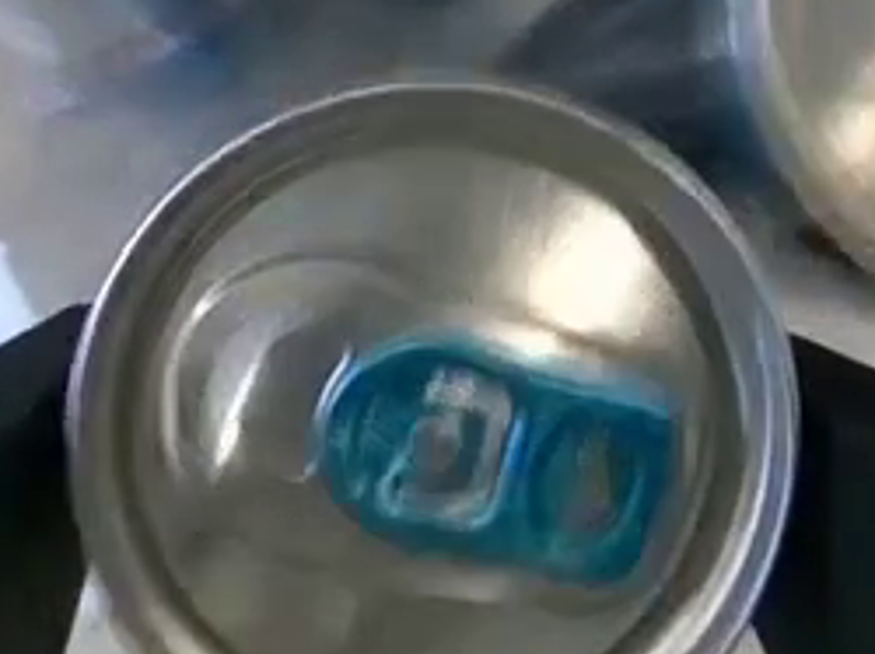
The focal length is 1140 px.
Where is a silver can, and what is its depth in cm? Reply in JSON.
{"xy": [432, 382], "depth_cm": 8.0}
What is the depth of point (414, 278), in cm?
8.2
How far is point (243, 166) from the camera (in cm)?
8.2
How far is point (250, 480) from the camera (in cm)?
8.1
